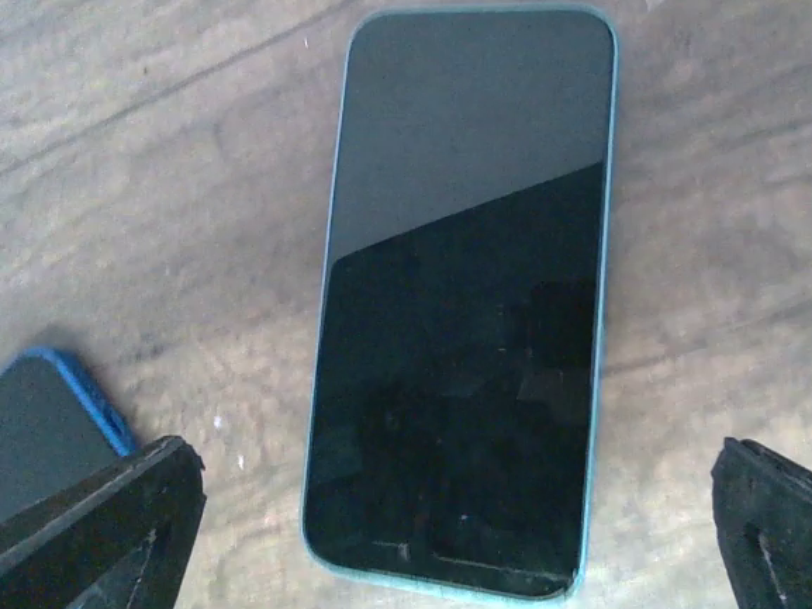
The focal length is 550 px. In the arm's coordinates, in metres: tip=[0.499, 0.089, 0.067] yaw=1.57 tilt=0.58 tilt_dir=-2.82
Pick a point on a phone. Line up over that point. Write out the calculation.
Phone: at (455, 417)
Where the gripper would land: (489, 433)
Error right in the image: about -0.009 m
Error up in the image: about 0.004 m
Image right, in the arm's axes = (cos(yaw), sin(yaw)) = (cos(1.57), sin(1.57)) = (0.001, 1.000)
Image up, in the arm's axes = (-sin(yaw), cos(yaw)) = (-1.000, 0.001)
Move = error right * image right + error up * image up = -0.009 * (0.001, 1.000) + 0.004 * (-1.000, 0.001) = (-0.004, -0.009) m
Target = tip + move = (0.499, 0.089) + (-0.004, -0.009) = (0.495, 0.080) m
Distance to move = sqrt((-0.004)^2 + (-0.009)^2) = 0.010 m
Already lined up (within 0.02 m)? 0.010 < 0.02, so yes
